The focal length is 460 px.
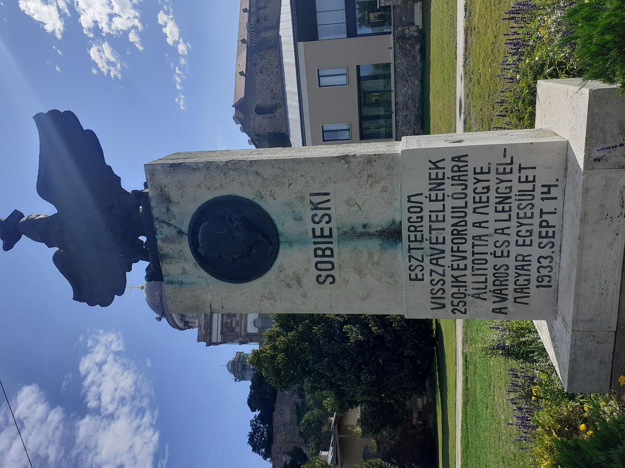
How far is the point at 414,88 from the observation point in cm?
2043

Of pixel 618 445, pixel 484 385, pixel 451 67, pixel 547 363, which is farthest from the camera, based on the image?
pixel 451 67

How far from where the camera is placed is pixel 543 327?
6.46 metres

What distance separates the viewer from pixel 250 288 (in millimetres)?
6440

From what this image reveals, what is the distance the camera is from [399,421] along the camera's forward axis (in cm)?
2204

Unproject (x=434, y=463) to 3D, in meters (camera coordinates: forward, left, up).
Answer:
(21.69, -5.81, -10.92)

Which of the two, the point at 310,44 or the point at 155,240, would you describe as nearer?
the point at 155,240

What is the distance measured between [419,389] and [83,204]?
18.2m

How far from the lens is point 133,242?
6.96 meters

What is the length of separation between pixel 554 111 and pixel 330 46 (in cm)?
1695

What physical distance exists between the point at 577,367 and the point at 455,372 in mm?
9706

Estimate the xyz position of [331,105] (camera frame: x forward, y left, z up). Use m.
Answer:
(21.59, -0.90, 6.02)

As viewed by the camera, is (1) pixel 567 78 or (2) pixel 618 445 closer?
(2) pixel 618 445

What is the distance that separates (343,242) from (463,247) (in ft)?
4.95

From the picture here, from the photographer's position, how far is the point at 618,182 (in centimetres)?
466

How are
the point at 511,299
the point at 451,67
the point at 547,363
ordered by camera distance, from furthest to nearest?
the point at 451,67
the point at 547,363
the point at 511,299

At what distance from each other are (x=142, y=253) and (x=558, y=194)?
5749 millimetres

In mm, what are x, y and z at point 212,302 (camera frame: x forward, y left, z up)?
(6622, 1438, -996)

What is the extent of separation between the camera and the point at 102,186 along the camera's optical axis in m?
6.89

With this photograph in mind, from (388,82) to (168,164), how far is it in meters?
16.8

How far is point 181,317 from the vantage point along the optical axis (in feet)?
164

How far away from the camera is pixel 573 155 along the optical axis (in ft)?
16.4
